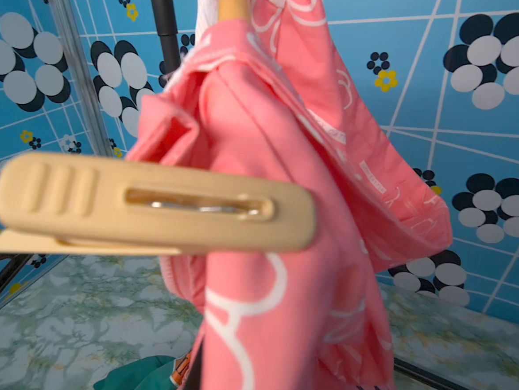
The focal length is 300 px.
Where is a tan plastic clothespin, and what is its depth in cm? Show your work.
Position in the image: (71, 204)
Edge pixels: (137, 254), (139, 162)
Span in the image = sqrt((139 - 137)^2 + (254 - 162)^2) = 92 px
Actual span: about 1.6 cm
Depth = focal length * actual span / span in the image = 300 * 1.6 / 92 = 5.2 cm
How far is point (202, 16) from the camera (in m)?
0.142
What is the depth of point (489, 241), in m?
0.574
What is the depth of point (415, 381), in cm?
7.2
